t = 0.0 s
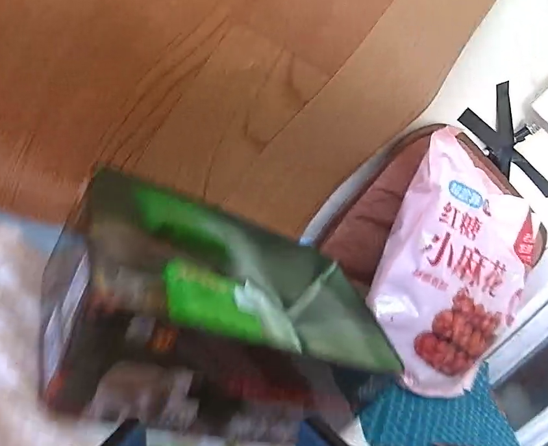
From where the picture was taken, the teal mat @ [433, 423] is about 41 cm away.
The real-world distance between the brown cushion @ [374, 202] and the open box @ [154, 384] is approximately 31 cm.
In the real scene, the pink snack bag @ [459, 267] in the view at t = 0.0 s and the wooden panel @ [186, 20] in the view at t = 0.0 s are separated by 30 cm, point to point.
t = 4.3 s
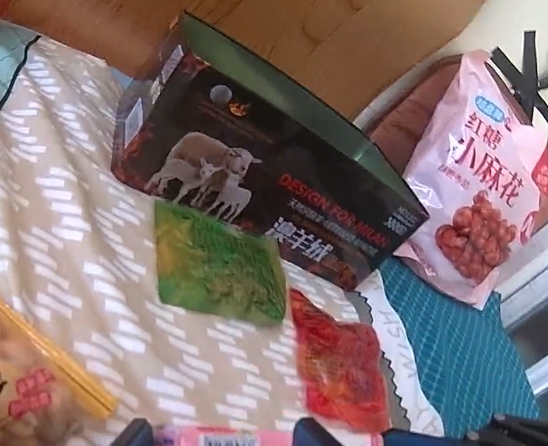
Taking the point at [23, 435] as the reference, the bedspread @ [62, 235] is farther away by 9 cm.
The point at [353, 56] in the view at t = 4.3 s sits 46 cm from the camera.
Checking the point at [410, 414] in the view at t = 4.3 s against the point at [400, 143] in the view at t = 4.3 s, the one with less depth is the point at [410, 414] in the view at t = 4.3 s.
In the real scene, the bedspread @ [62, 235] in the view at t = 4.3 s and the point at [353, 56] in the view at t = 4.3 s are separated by 36 cm, point to point.
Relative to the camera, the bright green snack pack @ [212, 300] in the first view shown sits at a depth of 22 cm.
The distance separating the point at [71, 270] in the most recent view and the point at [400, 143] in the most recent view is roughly 41 cm.
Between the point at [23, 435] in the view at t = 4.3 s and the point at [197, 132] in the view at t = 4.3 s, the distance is 18 cm.
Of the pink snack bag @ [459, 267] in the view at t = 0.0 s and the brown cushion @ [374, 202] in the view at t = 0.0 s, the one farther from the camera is the brown cushion.
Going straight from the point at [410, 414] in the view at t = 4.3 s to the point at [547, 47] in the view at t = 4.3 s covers 47 cm.
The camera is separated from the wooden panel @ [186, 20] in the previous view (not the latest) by 31 cm.
